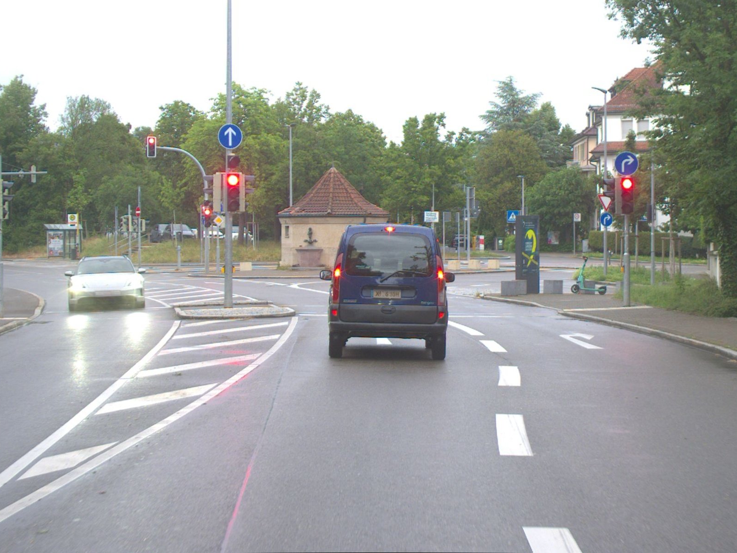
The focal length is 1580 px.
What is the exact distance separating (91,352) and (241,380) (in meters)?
6.27

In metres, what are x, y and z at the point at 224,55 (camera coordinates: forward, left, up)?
(37.44, 3.42, 5.22)

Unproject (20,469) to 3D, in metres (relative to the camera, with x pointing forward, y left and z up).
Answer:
(11.10, 2.44, -1.34)

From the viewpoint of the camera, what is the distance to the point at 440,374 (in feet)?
61.9

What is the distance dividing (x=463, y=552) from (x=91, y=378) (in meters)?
11.5

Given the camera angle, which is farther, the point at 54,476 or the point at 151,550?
the point at 54,476

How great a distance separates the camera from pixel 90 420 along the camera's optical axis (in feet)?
46.4

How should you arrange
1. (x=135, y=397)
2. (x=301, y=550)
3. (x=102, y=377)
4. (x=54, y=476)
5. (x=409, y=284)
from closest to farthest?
(x=301, y=550)
(x=54, y=476)
(x=135, y=397)
(x=102, y=377)
(x=409, y=284)

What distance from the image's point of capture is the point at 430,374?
741 inches

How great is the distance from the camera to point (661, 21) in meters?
32.3

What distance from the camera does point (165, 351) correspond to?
23.2 m

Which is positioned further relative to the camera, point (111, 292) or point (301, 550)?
point (111, 292)

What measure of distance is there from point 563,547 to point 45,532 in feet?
9.20

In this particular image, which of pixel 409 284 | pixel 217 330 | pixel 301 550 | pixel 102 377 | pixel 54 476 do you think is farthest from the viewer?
pixel 217 330

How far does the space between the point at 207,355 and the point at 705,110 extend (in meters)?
16.7

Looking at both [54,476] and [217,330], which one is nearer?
[54,476]

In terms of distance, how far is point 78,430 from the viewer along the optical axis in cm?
1327

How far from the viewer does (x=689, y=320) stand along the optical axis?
102ft

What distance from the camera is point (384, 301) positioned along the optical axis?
2079cm

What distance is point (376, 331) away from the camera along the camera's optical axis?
20.8 metres

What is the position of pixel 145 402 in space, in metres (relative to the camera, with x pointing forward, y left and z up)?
(15.56, 2.19, -1.24)

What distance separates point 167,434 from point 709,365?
10.2m

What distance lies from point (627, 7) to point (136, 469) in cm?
2363
